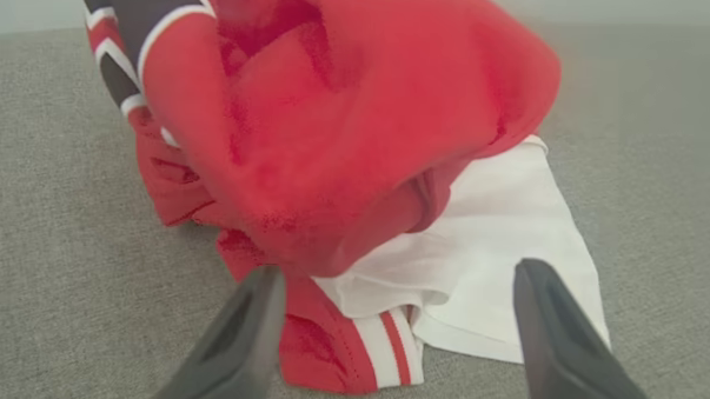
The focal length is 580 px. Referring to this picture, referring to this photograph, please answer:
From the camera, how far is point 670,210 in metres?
0.247

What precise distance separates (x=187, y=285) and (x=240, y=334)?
0.111 m

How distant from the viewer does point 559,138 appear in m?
0.280

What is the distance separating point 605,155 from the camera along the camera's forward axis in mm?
273

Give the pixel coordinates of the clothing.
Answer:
(346, 111)

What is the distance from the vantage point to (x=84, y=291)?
191 millimetres

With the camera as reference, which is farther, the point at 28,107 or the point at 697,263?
the point at 28,107

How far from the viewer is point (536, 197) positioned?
0.240 m

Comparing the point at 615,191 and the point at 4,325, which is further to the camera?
the point at 615,191

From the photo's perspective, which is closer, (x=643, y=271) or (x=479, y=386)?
(x=479, y=386)

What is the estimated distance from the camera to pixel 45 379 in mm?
168

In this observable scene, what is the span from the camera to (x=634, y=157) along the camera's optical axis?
276 mm

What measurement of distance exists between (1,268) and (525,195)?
0.195 m

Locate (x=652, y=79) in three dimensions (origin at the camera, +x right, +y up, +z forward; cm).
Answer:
(18.0, 7.3, 34.4)

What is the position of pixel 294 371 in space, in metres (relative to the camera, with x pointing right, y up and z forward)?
(-0.018, -0.050, 0.169)

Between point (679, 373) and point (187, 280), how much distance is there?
16.7 cm

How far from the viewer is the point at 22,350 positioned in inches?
6.89
